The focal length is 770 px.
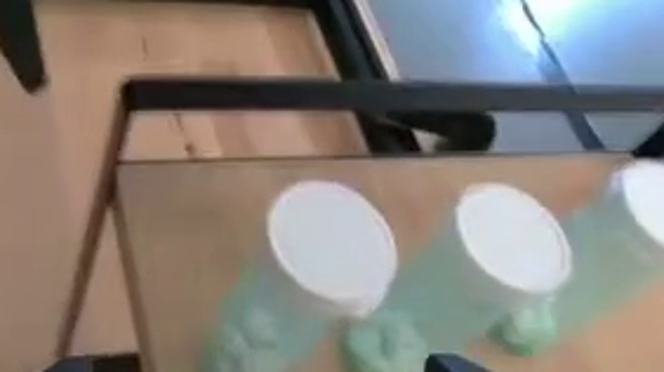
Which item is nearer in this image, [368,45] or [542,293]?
[542,293]

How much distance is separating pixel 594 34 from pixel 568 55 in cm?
15.5

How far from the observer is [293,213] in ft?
0.472

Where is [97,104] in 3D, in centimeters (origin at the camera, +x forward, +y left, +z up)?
(40.3, 12.6, 4.4)

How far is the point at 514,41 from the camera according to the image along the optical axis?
212.3cm

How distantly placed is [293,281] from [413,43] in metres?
1.858

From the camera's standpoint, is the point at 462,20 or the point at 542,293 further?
the point at 462,20

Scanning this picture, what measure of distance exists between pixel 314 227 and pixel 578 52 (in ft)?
7.172

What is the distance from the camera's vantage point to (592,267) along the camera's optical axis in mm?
199

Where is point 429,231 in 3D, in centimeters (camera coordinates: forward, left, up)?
(23.4, -2.8, -1.4)

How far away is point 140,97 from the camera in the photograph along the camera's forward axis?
7.22 inches

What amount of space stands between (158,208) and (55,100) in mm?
220

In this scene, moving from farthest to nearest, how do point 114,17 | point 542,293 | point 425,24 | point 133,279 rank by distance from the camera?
1. point 425,24
2. point 114,17
3. point 133,279
4. point 542,293

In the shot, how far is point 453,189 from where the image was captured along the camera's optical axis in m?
0.249

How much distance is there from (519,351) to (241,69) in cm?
28.8

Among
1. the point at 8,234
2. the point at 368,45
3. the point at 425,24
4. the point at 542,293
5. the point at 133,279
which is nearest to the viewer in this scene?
the point at 542,293

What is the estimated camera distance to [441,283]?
0.166 metres

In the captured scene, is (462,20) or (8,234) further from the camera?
(462,20)

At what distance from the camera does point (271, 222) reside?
0.141m

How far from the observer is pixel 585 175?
10.99 inches

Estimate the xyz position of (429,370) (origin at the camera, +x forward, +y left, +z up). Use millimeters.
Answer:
(106, -13, -25)

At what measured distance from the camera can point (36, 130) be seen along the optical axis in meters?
0.376

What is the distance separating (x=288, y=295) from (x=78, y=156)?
0.876ft
